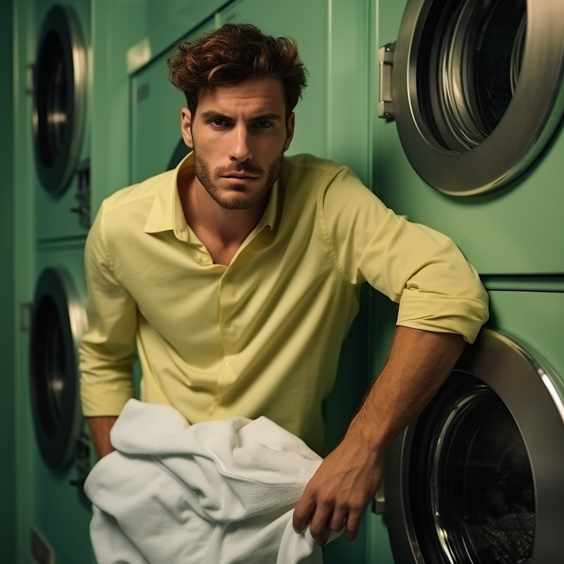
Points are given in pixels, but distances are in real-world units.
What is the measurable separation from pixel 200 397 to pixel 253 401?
14 centimetres

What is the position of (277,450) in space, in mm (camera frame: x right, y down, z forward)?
(-8, 284, 1068)

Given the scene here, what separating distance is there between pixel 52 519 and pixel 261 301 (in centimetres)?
178

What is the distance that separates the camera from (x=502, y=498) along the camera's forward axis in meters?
1.06

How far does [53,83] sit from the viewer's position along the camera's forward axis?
258 cm

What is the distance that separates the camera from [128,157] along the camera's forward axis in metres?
2.12

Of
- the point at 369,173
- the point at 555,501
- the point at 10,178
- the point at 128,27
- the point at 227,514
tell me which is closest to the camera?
the point at 555,501

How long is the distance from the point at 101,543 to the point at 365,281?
2.40ft

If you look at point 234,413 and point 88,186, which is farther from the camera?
point 88,186

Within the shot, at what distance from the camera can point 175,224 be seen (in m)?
1.29

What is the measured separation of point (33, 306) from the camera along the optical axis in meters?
2.51

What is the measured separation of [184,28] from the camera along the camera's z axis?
1.79 meters

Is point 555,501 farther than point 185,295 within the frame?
No

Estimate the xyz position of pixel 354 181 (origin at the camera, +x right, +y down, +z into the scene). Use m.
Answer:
(0.13, -0.18, 1.17)

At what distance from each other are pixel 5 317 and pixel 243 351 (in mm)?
1879

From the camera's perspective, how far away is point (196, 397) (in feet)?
4.44

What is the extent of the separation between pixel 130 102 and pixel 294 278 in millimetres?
1212

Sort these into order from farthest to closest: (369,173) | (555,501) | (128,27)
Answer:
1. (128,27)
2. (369,173)
3. (555,501)

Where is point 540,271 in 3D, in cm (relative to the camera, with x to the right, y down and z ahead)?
(36, -1, 89)

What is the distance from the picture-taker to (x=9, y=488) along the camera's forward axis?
9.13 ft

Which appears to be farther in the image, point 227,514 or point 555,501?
point 227,514

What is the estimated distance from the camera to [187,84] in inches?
47.3

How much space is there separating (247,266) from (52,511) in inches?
69.7
